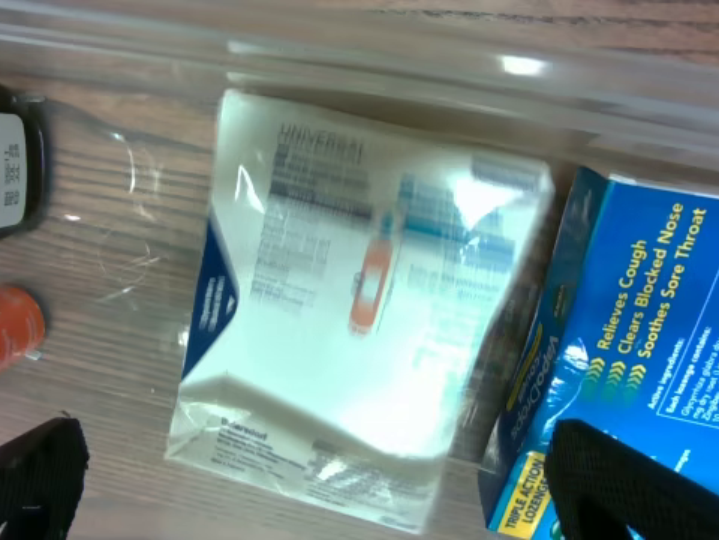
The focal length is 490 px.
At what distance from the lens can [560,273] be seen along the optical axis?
14.5cm

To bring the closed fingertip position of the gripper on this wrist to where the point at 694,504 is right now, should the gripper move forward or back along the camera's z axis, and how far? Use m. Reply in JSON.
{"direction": "back", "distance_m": 0.029}

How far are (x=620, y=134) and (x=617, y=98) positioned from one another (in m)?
0.011

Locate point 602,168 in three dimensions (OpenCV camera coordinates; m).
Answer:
(0.076, -0.032, 0.161)

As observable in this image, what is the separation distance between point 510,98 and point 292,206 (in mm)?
81

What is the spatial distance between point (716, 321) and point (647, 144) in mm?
59

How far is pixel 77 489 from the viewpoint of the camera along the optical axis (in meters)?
0.089

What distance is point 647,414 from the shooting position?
13.7 cm

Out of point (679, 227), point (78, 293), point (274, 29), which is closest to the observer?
point (679, 227)

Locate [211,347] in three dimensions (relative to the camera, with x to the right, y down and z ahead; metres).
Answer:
(-0.042, 0.022, 0.133)

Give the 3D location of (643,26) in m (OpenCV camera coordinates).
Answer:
(0.083, -0.072, 0.151)

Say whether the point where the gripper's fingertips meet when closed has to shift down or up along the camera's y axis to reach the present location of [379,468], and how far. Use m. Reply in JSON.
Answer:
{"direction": "down", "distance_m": 0.021}

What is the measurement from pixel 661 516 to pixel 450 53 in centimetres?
13.2

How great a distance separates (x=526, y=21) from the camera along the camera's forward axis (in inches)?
5.95

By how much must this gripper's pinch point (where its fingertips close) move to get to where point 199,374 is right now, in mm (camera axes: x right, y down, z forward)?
(-35, -5, 41)

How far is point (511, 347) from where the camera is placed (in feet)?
0.569

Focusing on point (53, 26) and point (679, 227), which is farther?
point (53, 26)

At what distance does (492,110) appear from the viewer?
15.7 centimetres

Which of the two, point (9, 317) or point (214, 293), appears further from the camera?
point (9, 317)

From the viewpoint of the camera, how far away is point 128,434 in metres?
0.190

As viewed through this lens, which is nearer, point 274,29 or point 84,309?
point 274,29

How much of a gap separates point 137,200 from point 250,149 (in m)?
0.070

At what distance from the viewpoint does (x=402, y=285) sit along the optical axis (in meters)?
0.125

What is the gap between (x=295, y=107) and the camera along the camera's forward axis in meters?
0.118

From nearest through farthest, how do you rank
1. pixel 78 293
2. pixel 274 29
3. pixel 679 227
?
pixel 679 227, pixel 274 29, pixel 78 293

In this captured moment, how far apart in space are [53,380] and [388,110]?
0.547ft

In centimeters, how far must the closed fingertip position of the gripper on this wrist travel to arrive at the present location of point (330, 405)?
4.0
